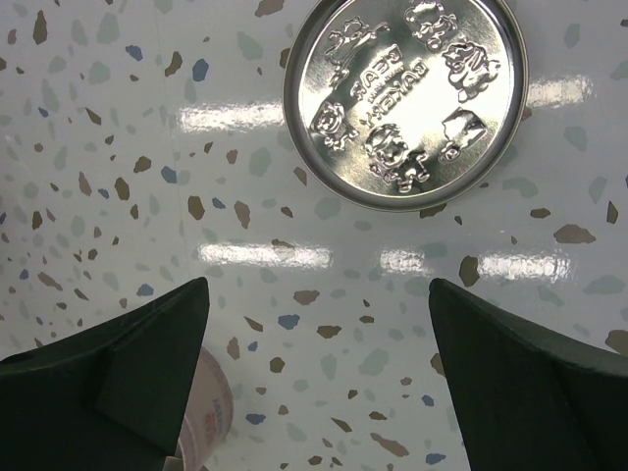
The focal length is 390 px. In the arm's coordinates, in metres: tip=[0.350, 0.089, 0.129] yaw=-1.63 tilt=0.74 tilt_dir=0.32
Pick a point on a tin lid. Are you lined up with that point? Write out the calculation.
Tin lid: at (404, 90)
Going straight down, the gripper lands at: (375, 235)
Gap right in the image ≈ 0.017 m
Gap up in the image ≈ 0.090 m
Image right, in the arm's axes = (cos(yaw), sin(yaw)) = (cos(-1.63), sin(-1.63)) = (-0.059, -0.998)
Image up, in the arm's axes = (-sin(yaw), cos(yaw)) = (0.998, -0.059)
Move = gap right × image right + gap up × image up = 0.017 × (-0.059, -0.998) + 0.090 × (0.998, -0.059) = (0.089, -0.022) m
Goal = tip + move = (0.350, 0.089) + (0.089, -0.022) = (0.439, 0.067) m
Length of the move = √(0.089² + (-0.022)²) = 0.092 m
Lined up (within 0.02 m)? 0.092 ≥ 0.02, so no
